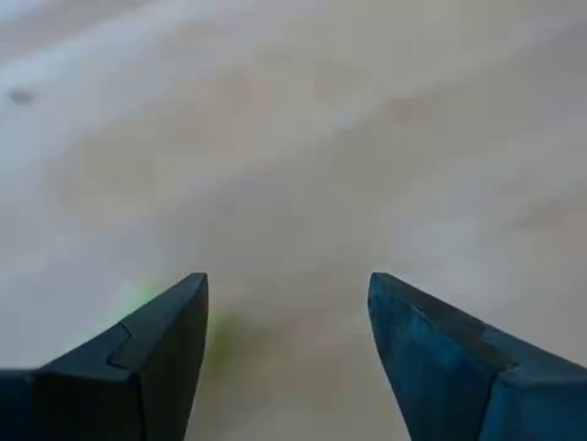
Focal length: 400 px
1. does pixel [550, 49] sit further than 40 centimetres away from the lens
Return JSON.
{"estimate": false}
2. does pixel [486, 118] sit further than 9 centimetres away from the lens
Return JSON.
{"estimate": true}
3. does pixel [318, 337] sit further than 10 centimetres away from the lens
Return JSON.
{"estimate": true}
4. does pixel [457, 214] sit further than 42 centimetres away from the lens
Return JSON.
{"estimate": false}
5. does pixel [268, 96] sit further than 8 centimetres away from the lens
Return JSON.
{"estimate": true}
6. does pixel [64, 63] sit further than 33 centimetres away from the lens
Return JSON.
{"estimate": false}
